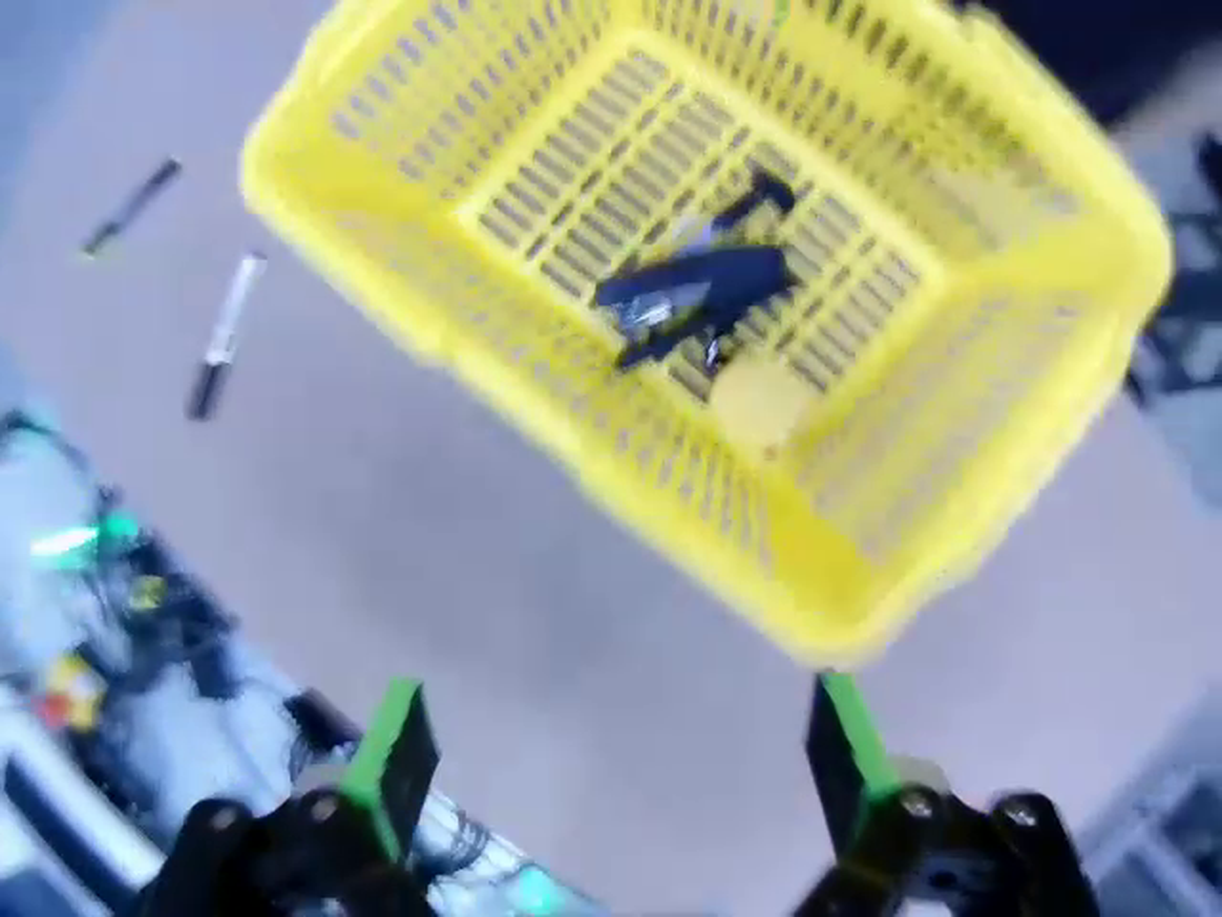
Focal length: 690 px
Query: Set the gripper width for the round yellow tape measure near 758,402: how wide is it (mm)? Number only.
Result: 58
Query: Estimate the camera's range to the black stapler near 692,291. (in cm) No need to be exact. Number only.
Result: 39
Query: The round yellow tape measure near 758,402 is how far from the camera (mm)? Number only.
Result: 430
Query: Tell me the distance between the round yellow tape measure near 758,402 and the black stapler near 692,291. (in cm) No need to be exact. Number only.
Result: 9
